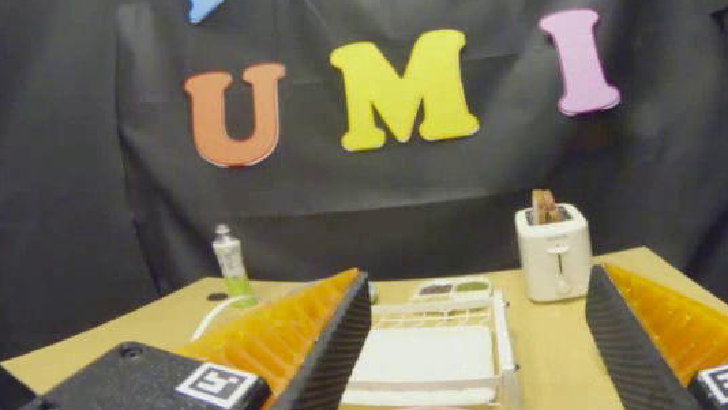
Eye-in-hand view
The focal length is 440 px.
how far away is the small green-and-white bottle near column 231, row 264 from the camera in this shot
About 35.2 inches.
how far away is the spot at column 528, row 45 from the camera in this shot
About 37.7 inches.
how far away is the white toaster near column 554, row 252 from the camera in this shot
About 27.3 inches.
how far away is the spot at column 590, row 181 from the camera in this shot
About 38.3 inches.
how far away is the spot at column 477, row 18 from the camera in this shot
About 38.5 inches.
